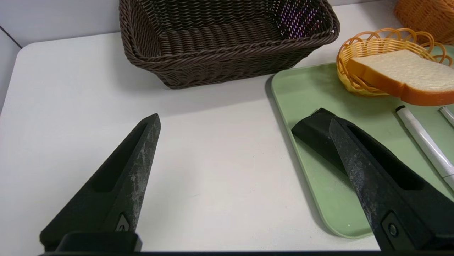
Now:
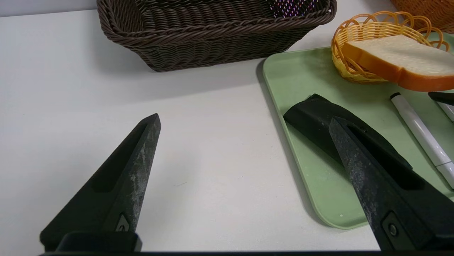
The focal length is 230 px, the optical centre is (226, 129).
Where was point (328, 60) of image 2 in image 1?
[333, 75]
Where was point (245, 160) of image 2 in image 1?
[256, 172]
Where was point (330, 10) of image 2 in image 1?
[333, 31]
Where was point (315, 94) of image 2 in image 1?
[321, 108]
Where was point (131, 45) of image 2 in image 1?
[151, 68]
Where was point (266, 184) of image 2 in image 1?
[276, 194]
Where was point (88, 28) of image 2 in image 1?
[109, 50]
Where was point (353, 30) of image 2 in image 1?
[357, 46]
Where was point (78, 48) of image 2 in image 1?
[101, 69]
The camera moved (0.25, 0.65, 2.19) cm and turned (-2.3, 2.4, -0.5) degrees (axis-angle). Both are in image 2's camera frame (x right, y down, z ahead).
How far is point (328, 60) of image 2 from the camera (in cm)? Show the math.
In image 1: (333, 75)
Lens distortion: small
With the camera's turn undone = (333, 75) rotated by (2.3, -2.4, 0.5) degrees = (323, 67)
Disparity in y = 67 − 60 = 7 px, too small to triangulate
Depth ≈ 38.3 cm
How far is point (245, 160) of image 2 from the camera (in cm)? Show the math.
In image 1: (256, 172)
Lens distortion: small
With the camera's turn undone = (256, 172) rotated by (2.3, -2.4, 0.5) degrees = (246, 163)
Disparity in y = 163 − 160 = 3 px, too small to triangulate
Depth ≈ 29.9 cm
